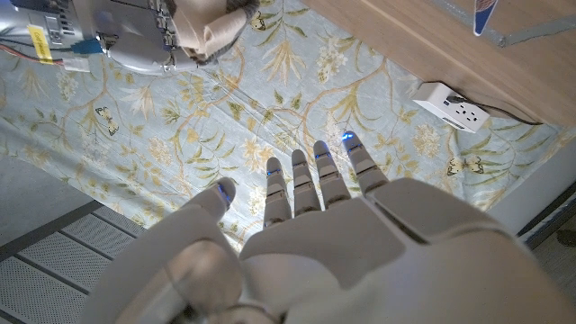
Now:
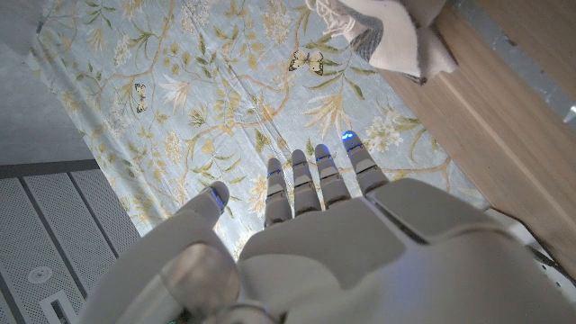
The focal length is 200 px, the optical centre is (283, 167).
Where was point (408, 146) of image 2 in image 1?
[352, 61]
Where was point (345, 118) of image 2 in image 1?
[297, 59]
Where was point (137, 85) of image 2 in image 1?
[98, 110]
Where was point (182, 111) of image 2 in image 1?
[153, 114]
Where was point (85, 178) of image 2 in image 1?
[79, 228]
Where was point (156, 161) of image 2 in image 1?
[150, 170]
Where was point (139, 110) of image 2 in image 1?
[111, 132]
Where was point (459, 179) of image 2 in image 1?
[396, 71]
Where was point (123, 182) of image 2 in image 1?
[128, 202]
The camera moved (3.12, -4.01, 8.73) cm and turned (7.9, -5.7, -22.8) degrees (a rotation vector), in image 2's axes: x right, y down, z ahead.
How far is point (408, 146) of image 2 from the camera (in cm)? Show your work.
Same point in image 1: (352, 61)
Lens distortion: small, but non-square pixels can throw off triangulation
Depth ~ 42.3 cm
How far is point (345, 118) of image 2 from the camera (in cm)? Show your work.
Same point in image 1: (297, 59)
Lens distortion: small, but non-square pixels can throw off triangulation
Depth ~ 45.3 cm
